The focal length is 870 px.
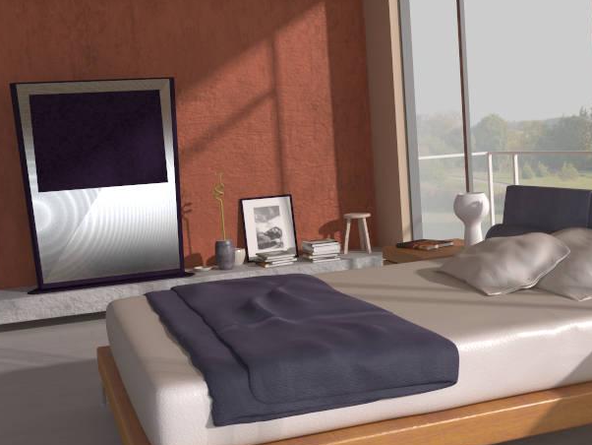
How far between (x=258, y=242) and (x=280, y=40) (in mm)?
1765

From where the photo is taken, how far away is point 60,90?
266 inches

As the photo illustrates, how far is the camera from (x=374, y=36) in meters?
7.64

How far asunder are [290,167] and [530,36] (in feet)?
56.4

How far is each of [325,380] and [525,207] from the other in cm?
236

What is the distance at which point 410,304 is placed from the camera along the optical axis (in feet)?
12.3

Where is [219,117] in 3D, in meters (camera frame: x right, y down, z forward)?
(-0.65, -0.89, 7.51)

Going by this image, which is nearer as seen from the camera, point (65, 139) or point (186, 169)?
point (65, 139)

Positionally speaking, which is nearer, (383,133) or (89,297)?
(89,297)

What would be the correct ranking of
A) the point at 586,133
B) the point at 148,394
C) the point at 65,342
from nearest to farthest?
1. the point at 148,394
2. the point at 65,342
3. the point at 586,133

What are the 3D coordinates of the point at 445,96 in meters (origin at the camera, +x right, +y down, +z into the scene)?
(4.19, -3.51, 24.12)

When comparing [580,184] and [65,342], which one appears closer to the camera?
[65,342]

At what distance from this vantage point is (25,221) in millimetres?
7133

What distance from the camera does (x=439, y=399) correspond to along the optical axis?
3.08 metres

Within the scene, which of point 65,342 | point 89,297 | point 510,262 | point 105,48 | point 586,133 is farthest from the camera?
point 586,133

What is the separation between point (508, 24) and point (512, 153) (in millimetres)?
17156

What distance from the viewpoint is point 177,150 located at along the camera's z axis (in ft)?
23.1

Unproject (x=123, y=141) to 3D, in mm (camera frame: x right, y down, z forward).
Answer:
(-1332, -630, 6887)

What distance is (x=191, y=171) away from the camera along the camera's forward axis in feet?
24.5

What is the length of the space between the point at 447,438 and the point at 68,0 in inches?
210

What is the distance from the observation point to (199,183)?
750 centimetres

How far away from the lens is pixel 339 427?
301 cm

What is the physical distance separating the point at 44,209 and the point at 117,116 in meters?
0.89
